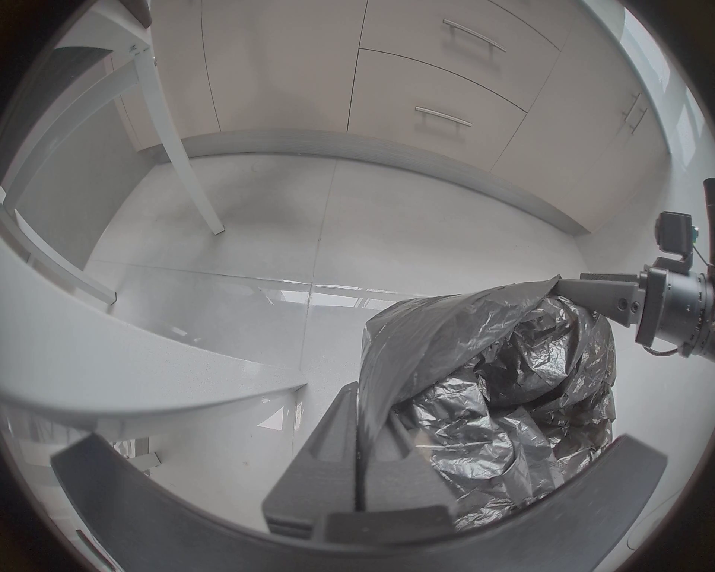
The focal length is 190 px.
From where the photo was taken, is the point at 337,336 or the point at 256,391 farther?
the point at 337,336

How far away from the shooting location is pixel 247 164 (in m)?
0.497

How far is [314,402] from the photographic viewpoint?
0.879 feet

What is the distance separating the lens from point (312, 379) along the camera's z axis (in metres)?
0.284

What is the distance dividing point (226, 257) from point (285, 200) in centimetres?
20.3

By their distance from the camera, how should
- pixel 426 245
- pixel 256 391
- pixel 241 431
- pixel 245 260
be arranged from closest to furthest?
pixel 256 391, pixel 241 431, pixel 245 260, pixel 426 245

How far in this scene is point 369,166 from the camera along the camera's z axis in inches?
22.09

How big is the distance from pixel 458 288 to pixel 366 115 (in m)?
0.484

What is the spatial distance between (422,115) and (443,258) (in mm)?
371

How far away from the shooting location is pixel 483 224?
529 mm

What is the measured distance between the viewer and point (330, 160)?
0.547 m

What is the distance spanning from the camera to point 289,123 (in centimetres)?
40.8

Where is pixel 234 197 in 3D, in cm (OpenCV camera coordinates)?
(-32.5, -23.8, 42.8)

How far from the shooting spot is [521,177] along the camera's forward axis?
0.462m

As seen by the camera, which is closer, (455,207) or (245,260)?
(245,260)

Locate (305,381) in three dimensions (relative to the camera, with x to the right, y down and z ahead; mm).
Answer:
(-78, 143, 270)

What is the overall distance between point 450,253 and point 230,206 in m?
0.566

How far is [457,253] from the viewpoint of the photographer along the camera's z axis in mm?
450

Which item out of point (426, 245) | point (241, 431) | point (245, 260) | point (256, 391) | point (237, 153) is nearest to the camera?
point (256, 391)

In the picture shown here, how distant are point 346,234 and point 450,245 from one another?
264mm

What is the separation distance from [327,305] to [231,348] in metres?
0.183

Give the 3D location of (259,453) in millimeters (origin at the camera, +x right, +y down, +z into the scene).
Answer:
(-149, 254, 217)

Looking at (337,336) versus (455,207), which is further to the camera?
(455,207)
